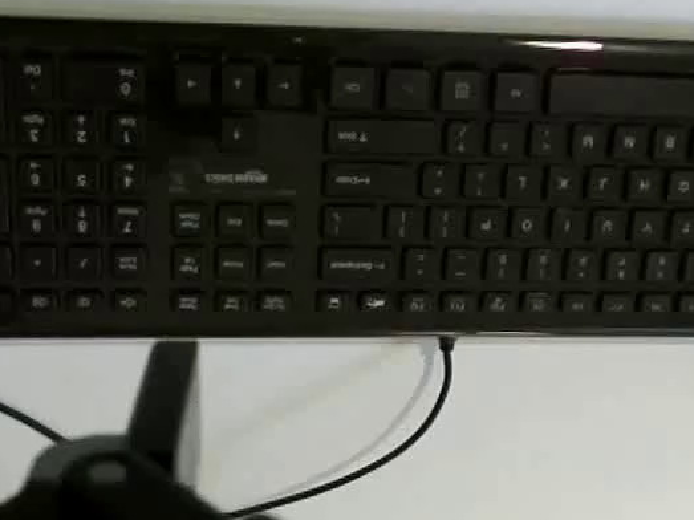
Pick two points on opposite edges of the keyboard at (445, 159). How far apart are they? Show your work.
Actual size ≈ 13.4 cm
Opposite edges: (445, 33), (445, 332)
Size in pixels = 332 - 33 = 299 px
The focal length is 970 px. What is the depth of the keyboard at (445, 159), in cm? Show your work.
Distance from the camera = focal length * actual size / size in pixels = 970 * 13.4 / 299 = 43.5 cm
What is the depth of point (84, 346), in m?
0.457
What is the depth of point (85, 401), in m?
0.467
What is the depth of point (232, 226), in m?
0.423
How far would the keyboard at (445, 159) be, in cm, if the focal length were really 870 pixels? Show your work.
Distance from the camera = focal length * actual size / size in pixels = 870 * 13.4 / 299 = 39.0 cm
